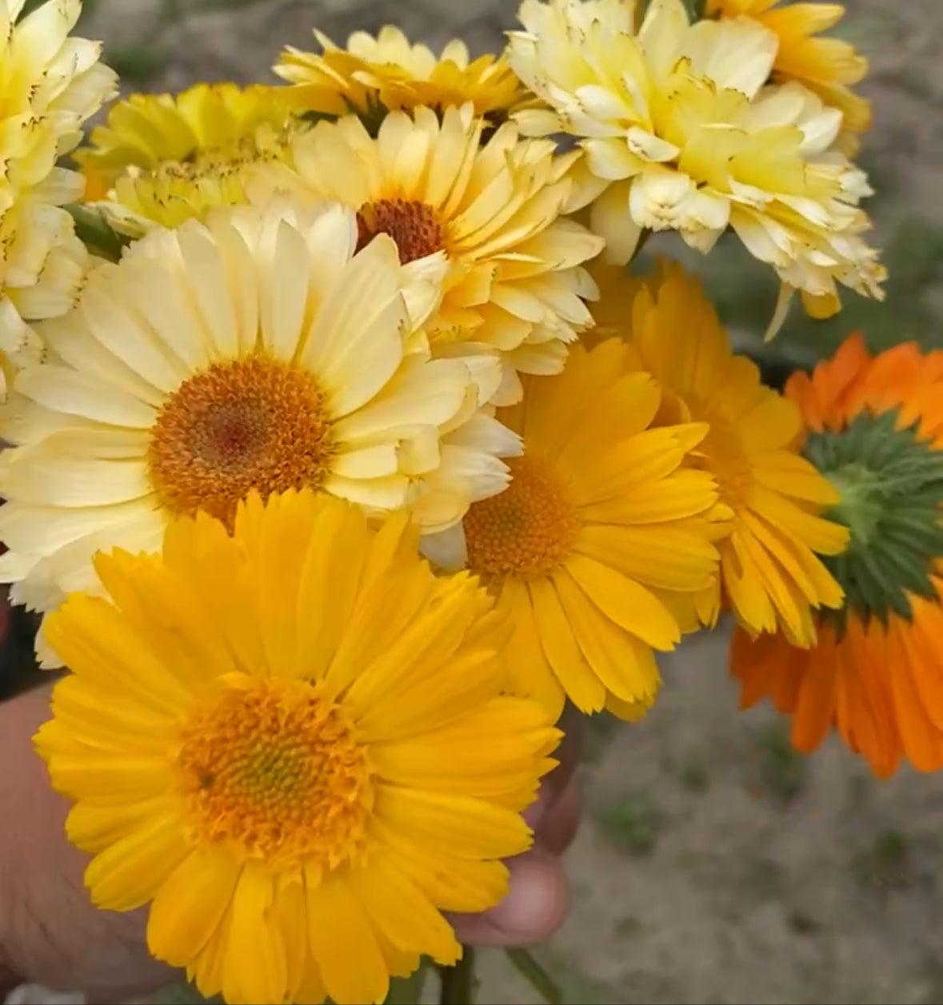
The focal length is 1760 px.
Q: How far into the scene is the daisy-like flower at <591, 535>, counting from the camera? (Unit: mm)
A: 275 mm
Q: How far into the scene is the cream colored flower at <464, 224>, counting from the camera? (Unit: mm)
A: 261 mm
Q: How far into the scene is the cream petal at <359, 329>, counting from the camera? (Unit: mm)
A: 246 mm
